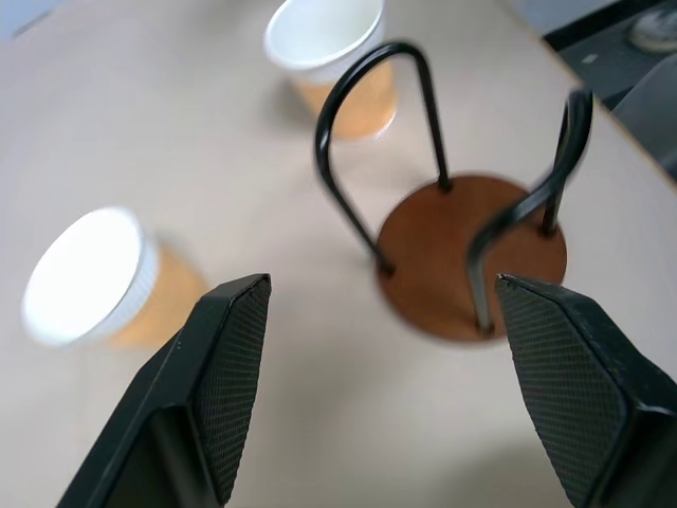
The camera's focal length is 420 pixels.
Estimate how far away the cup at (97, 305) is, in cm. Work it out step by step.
Actual span ≈ 7.4 cm
Endpoints: (62, 345), (156, 241)
Span in pixels = sqrt((156 - 62)^2 + (345 - 241)^2) = 140 px
Distance = focal length * actual span / span in pixels = 420 * 7.4 / 140 = 22.2 cm
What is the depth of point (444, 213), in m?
0.257
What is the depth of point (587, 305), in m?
0.075
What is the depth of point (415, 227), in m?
0.260
